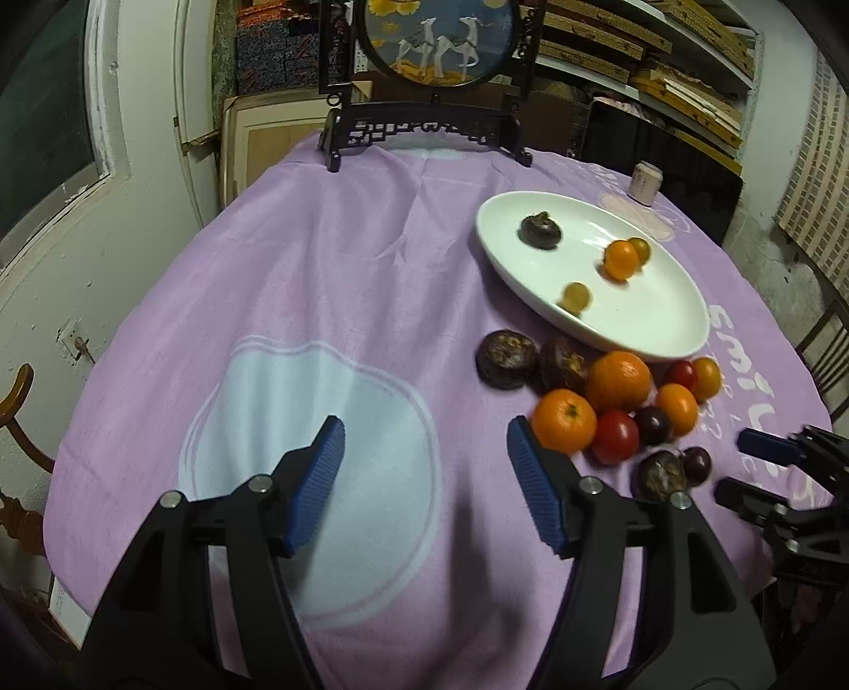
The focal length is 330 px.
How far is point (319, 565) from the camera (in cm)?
11.2
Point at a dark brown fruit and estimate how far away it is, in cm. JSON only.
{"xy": [505, 360], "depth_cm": 18.8}
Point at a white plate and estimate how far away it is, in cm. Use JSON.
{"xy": [656, 317], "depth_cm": 26.0}
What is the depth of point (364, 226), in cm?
31.3
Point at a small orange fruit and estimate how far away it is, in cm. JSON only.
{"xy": [564, 417], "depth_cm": 15.7}
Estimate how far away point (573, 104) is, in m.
0.95
